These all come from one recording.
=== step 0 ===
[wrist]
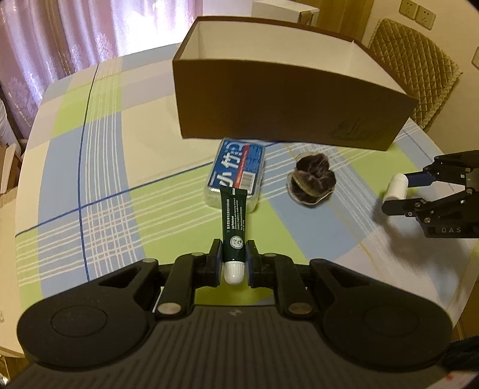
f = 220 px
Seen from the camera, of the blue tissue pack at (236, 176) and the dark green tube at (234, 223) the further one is the blue tissue pack.
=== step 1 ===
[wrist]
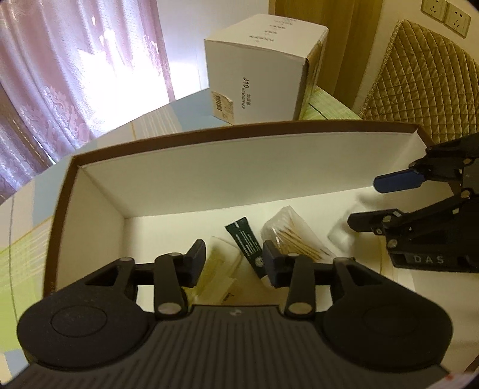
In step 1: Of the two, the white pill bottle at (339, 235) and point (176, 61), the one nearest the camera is the white pill bottle at (339, 235).
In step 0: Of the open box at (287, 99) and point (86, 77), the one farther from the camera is point (86, 77).
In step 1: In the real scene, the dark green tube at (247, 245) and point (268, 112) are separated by 173 mm, point to point.
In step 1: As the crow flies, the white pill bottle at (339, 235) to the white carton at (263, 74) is 208 mm.
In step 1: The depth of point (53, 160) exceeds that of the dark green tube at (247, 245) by 747 mm.
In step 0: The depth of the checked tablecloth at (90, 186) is 252 mm.
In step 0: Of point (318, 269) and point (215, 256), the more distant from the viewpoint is point (215, 256).
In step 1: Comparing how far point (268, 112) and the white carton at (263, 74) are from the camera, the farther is point (268, 112).
